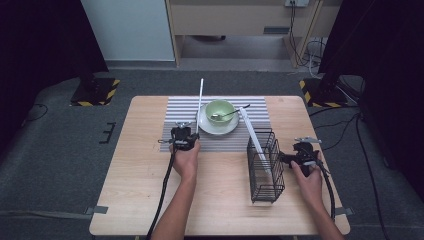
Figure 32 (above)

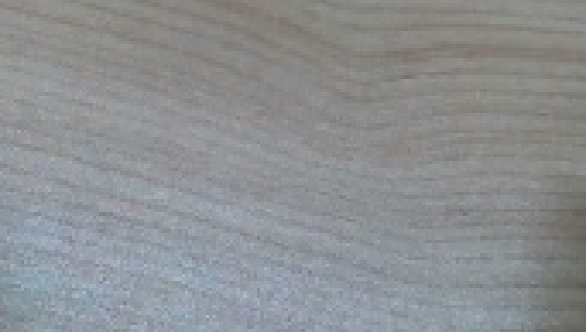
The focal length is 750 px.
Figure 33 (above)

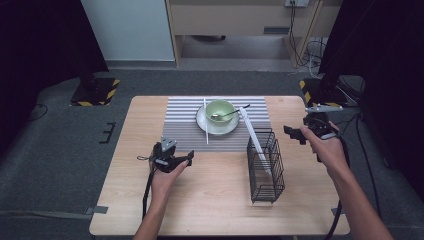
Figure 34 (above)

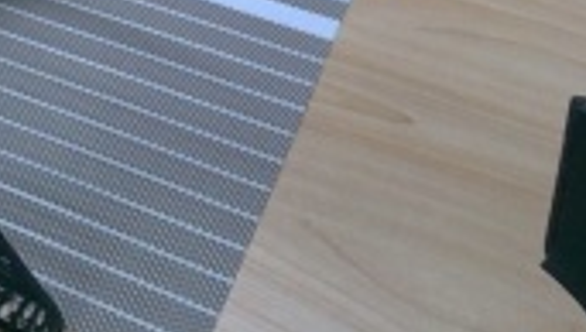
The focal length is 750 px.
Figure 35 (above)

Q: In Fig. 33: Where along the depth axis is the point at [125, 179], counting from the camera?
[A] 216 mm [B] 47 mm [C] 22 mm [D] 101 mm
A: D
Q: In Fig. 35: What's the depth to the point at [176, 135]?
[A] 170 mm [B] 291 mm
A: B
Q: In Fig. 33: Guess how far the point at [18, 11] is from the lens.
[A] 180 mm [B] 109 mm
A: B
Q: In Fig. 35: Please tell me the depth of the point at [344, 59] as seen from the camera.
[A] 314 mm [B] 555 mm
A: A
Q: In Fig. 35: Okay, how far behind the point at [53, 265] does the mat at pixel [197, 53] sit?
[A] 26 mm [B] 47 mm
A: B
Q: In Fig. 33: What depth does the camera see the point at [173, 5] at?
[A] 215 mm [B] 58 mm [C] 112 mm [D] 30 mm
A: C
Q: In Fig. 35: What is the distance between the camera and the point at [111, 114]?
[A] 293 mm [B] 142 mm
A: A
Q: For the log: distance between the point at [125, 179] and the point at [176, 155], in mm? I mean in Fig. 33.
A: 8 mm
